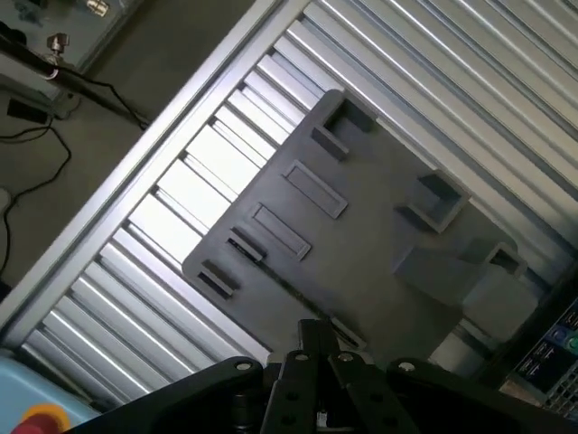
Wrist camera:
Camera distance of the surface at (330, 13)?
31.3cm
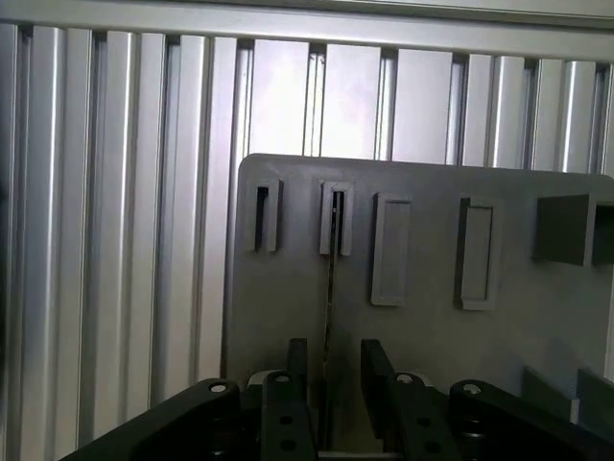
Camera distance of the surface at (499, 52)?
20.7cm
